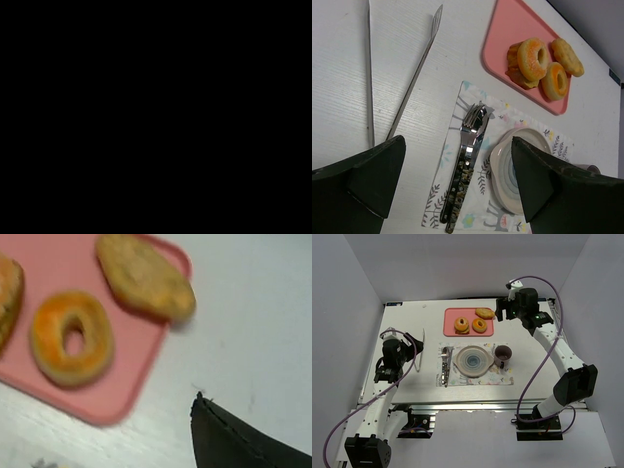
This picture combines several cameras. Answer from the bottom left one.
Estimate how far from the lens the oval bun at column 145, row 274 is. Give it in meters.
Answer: 0.433 metres
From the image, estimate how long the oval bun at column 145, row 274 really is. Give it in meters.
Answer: 0.130 metres
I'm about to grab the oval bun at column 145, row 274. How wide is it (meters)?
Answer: 0.066 metres
